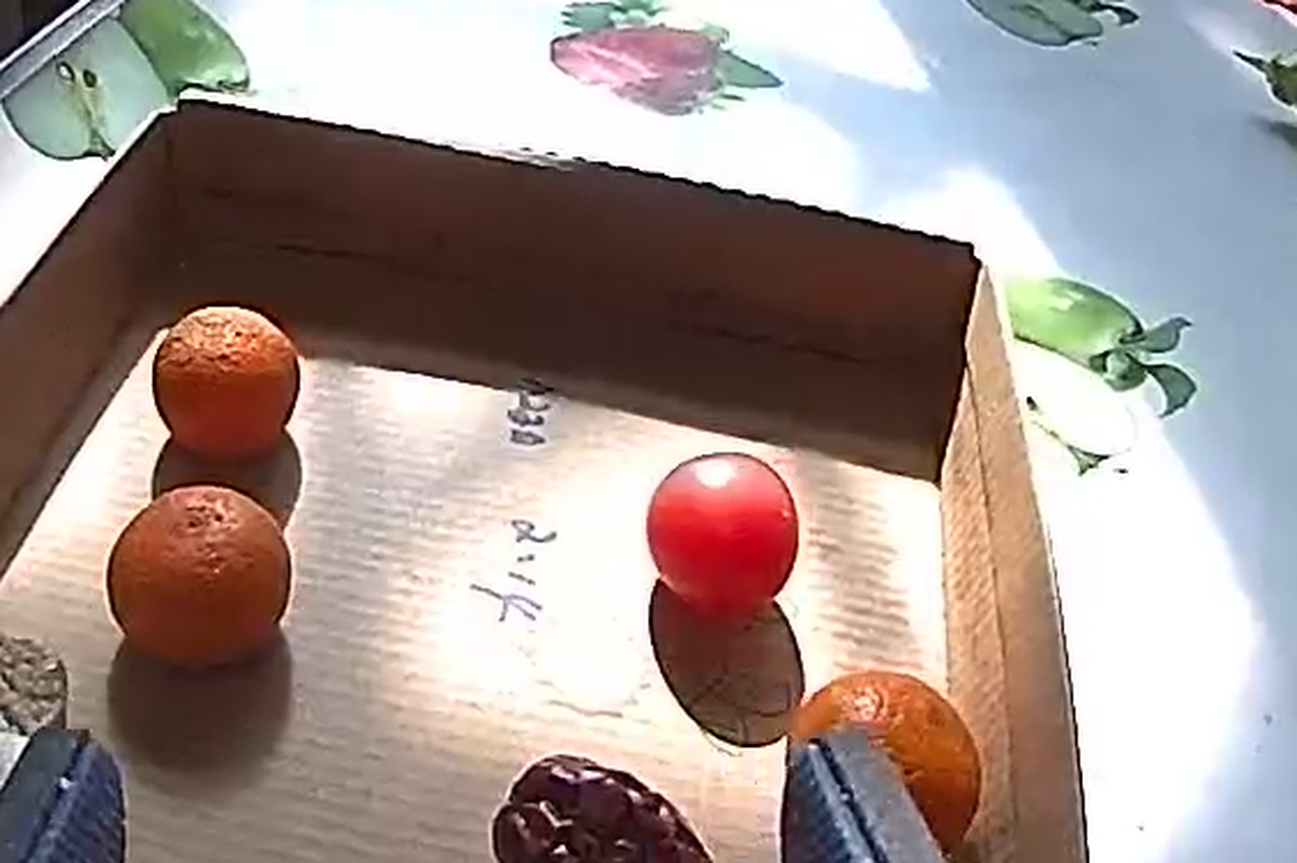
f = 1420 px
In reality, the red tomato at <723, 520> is 2.9 centimeters wide.
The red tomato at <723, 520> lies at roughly 26.2 centimeters from the camera.
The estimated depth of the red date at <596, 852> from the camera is 20.8 centimeters.
